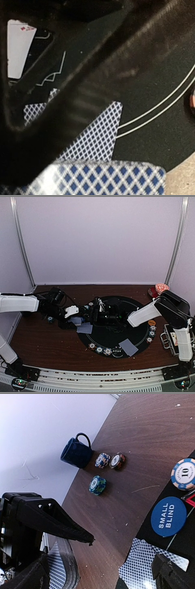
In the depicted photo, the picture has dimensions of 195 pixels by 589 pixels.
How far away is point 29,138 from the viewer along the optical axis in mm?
44

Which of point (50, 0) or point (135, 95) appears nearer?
point (50, 0)

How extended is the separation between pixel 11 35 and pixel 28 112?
0.09 meters

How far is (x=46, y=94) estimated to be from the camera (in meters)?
0.18

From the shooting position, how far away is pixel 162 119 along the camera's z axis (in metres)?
0.17

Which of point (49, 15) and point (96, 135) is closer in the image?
point (49, 15)

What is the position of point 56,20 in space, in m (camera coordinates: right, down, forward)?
(-0.026, -0.051, 0.125)

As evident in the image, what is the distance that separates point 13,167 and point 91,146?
0.12 metres

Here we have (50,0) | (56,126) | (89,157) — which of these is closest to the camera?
(56,126)

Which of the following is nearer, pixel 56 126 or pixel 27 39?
pixel 56 126

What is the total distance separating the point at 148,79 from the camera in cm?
17.8

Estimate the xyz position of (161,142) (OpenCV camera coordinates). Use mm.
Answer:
(54, 37, 162)

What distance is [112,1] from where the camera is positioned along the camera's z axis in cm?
9.2

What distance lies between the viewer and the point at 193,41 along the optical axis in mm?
188

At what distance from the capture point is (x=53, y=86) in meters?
0.18

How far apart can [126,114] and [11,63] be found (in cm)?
12.0

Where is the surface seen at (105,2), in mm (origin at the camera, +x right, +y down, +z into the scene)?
(5, -48, 95)

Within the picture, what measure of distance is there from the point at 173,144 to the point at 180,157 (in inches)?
0.51

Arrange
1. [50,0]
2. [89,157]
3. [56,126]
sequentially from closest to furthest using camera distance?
[56,126] → [50,0] → [89,157]

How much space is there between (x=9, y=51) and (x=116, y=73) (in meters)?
0.18

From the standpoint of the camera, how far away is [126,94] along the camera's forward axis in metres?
0.17

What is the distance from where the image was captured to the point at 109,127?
0.535 ft

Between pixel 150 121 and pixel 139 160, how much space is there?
0.03 m
